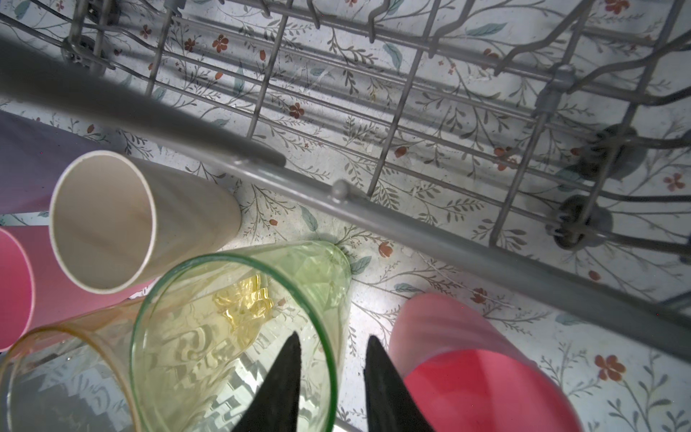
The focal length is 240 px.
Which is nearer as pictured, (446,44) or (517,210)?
(517,210)

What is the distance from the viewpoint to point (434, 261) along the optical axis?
7.99 inches

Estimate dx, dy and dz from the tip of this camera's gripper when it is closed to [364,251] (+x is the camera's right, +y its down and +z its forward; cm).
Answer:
(2.9, -1.6, 12.0)

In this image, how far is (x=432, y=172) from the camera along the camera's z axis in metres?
0.203

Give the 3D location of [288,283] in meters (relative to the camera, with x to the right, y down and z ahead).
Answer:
(-0.015, 0.023, 0.082)

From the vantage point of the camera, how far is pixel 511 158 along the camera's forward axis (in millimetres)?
190

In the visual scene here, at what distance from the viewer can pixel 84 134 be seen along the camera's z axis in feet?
0.910

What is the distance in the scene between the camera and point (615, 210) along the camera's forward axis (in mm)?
177

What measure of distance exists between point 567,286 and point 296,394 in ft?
0.235

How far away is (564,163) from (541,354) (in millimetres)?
138

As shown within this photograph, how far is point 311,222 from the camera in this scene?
0.736 feet

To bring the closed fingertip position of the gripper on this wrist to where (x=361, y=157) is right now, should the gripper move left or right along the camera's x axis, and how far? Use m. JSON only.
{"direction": "right", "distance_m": 0.026}

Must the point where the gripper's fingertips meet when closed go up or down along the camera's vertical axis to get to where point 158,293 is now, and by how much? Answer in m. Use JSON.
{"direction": "up", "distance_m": 0.019}

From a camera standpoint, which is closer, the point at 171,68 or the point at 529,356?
the point at 529,356

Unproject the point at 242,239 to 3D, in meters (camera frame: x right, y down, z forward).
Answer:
(-0.089, 0.026, 0.238)

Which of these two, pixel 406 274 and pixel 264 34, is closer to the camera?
pixel 406 274

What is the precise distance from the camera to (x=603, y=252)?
0.586ft

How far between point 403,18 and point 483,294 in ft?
0.740

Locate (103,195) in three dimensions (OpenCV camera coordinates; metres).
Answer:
(-0.159, -0.010, 0.168)

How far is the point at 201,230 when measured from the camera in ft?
0.565

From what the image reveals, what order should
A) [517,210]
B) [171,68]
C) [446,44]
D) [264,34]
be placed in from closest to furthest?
[517,210] → [446,44] → [264,34] → [171,68]

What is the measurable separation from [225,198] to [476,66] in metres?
0.234

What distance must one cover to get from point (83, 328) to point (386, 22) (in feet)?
0.896

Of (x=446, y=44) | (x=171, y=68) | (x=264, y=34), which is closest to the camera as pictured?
(x=446, y=44)

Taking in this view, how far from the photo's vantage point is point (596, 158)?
0.159 metres

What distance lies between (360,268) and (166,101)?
256 mm

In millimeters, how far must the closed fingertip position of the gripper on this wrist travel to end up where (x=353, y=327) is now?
133
